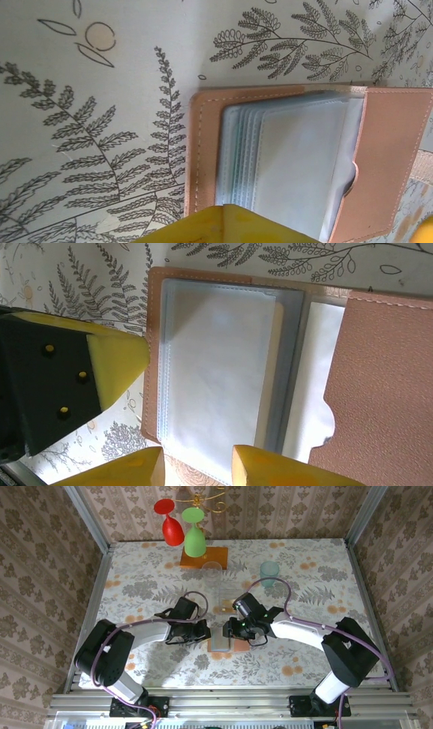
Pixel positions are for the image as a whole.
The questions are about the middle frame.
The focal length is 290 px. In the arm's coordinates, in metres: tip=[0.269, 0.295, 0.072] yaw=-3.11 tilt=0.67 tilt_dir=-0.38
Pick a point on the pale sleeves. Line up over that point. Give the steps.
Pale sleeves: at (215, 371)
Going straight down, the gripper lands at: (260, 410)
Gap right in the image ≈ -0.024 m
Gap up in the image ≈ 0.015 m
Image right, in the arm's axes = (cos(yaw), sin(yaw)) = (cos(-3.11), sin(-3.11)) = (-1.000, -0.032)
Image up, in the arm's axes = (-sin(yaw), cos(yaw)) = (0.032, -1.000)
Move = gap right · image right + gap up · image up = -0.024 · (-1.000, -0.032) + 0.015 · (0.032, -1.000) = (0.024, -0.014) m
Goal = tip + move = (0.269, 0.295) + (0.024, -0.014) = (0.293, 0.281) m
Distance to move = √(0.024² + (-0.014)²) = 0.028 m
Lined up before the move (within 0.02 m)? 0.028 ≥ 0.02, so no
